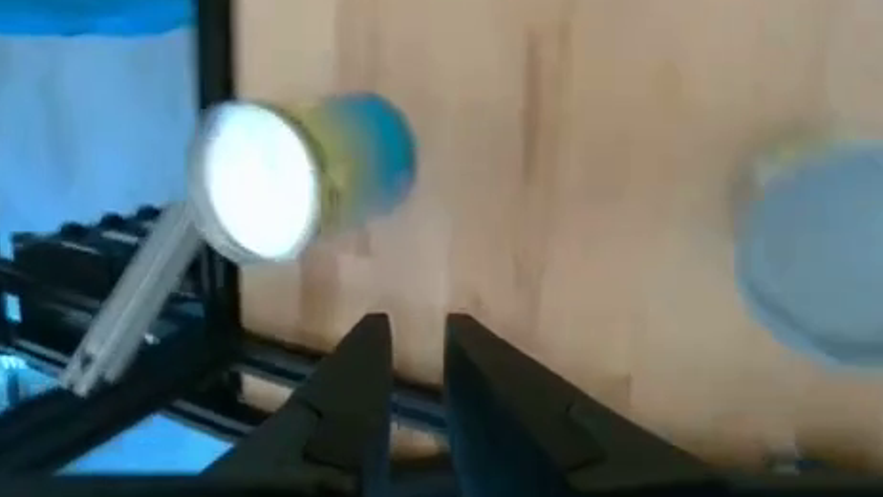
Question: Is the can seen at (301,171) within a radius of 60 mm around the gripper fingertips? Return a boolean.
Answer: False

